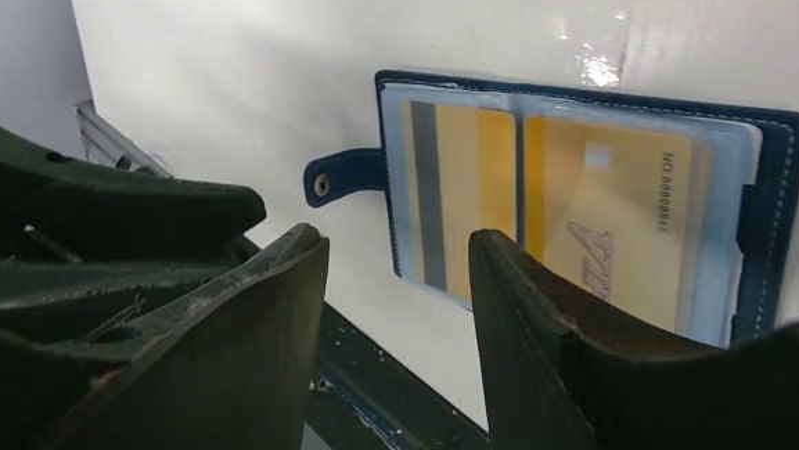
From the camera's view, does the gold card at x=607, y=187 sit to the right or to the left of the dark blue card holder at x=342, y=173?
right
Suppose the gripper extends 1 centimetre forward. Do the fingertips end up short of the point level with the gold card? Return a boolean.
true
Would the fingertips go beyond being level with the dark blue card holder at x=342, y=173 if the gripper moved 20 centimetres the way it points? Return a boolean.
true
